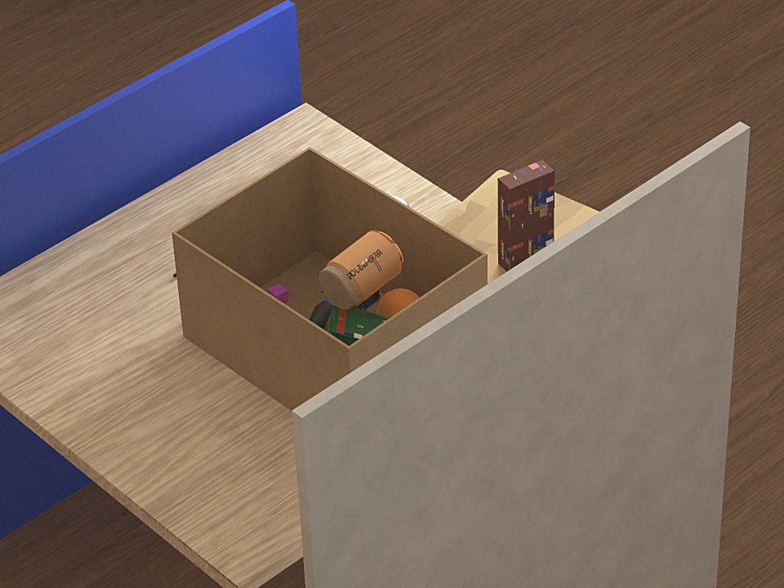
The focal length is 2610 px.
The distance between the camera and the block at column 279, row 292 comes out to 14 ft.
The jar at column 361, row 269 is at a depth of 13 ft.
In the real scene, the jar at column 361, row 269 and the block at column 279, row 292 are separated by 1 ft, point to point.
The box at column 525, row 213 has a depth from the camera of 14 ft.
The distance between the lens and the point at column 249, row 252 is 14 ft.
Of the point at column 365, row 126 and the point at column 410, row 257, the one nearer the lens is the point at column 410, row 257.
